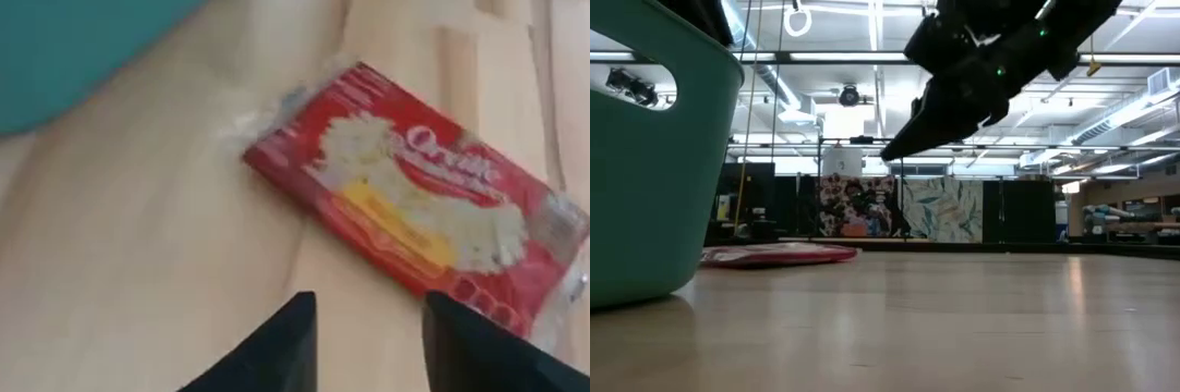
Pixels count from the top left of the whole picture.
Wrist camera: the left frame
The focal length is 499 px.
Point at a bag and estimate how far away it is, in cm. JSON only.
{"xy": [424, 208], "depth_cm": 24.3}
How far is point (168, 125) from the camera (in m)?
0.262
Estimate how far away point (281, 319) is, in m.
0.089
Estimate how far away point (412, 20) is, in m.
0.346
